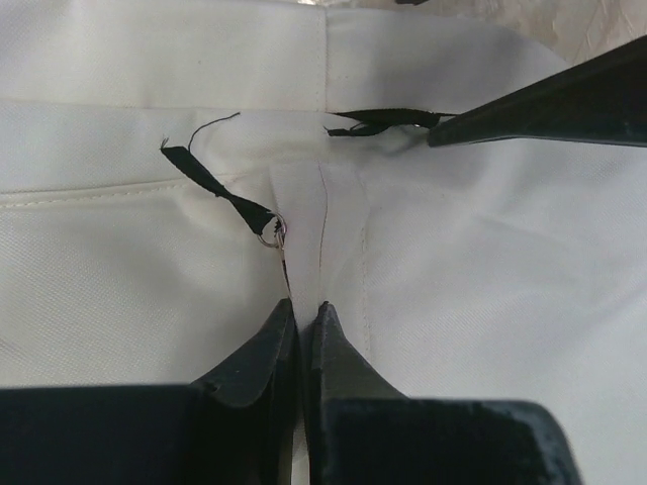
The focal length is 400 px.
- Depth reading at point (204, 206)? Measure in millimeters.
- About 165 mm
- At what distance from the camera does point (98, 351) appear? Measure in millimeters.
- About 152 mm
- Check if point (615, 402) is closer to camera than point (33, 276).
- No
- Give me the range from the camera to point (274, 120). Measure in millimeters.
- About 171 mm
- Can you measure point (98, 351) to point (229, 182)? Measure in millimeters.
- About 84 mm
- Give me the direct distance from point (274, 120) to point (204, 206). Measure in millimeters.
- About 48 mm
- How far away does point (174, 230) sit from the point where this was shot? Measure in millimeters.
- About 162 mm
